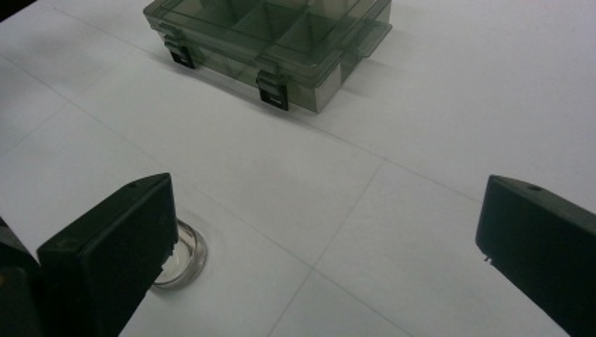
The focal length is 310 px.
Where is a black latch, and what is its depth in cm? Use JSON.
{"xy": [271, 86], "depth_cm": 23.6}
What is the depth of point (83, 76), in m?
0.33
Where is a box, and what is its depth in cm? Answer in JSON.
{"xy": [280, 62], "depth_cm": 22.1}
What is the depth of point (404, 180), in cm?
20.9
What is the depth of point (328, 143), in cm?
23.5
